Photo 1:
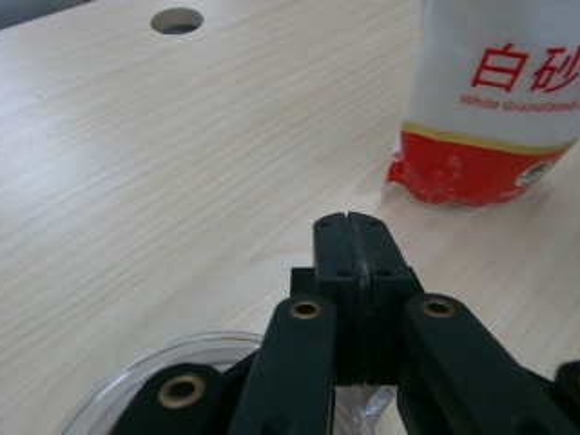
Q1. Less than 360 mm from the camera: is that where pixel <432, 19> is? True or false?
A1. true

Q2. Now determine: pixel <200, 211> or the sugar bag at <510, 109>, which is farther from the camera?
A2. pixel <200, 211>

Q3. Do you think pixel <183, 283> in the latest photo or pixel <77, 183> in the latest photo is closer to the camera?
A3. pixel <183, 283> in the latest photo

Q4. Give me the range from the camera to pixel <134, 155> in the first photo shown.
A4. 284 mm

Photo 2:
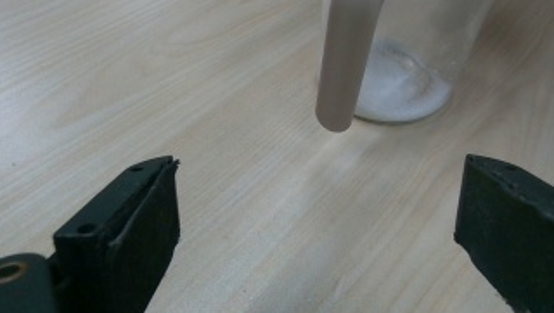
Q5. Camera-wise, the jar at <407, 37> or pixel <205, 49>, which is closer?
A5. the jar at <407, 37>

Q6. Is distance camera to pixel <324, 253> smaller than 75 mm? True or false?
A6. false

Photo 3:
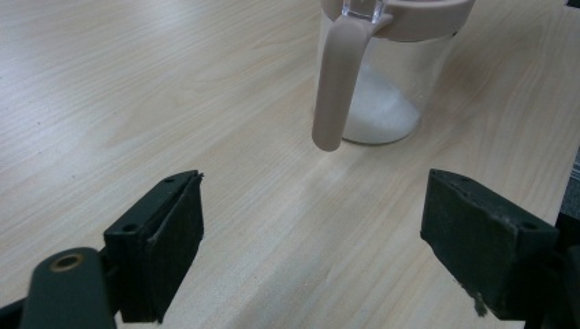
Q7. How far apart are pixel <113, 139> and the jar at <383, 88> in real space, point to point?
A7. 179 mm

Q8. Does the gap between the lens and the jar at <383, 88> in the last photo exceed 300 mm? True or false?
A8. false

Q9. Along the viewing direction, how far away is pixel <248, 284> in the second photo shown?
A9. 148 mm

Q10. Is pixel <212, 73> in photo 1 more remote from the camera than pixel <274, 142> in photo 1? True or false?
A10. true

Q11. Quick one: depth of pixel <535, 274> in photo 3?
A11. 63 mm

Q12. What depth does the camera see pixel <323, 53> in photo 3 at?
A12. 135 mm

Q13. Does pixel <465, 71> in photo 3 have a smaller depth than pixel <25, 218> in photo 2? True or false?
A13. false

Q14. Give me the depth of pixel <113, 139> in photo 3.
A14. 201 mm

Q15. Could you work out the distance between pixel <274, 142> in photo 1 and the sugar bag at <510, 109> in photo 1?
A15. 161 mm

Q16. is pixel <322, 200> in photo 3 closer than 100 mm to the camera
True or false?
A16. false

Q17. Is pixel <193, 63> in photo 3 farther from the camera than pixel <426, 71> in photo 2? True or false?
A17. true

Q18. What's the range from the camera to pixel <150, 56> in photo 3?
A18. 270 mm

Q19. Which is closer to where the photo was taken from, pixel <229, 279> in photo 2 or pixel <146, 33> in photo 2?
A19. pixel <229, 279> in photo 2

